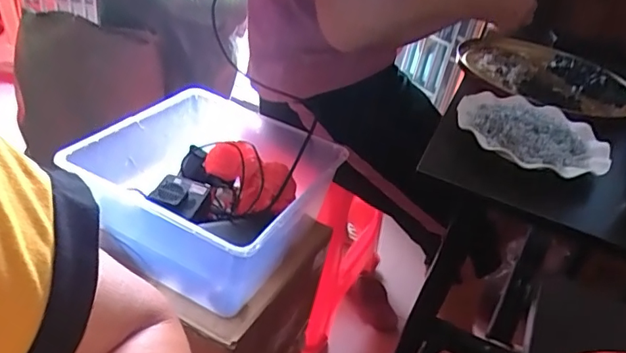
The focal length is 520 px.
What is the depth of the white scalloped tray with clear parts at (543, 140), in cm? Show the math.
Edge pixels: (456, 111), (611, 160)
Physical size ≈ 20.7 cm
Size in pixels = √((611 - 456)² + (160 - 111)²) = 163 px
Distance from the camera = focal length · physical size / size in pixels = 520 · 20.7 / 163 = 66.0 cm
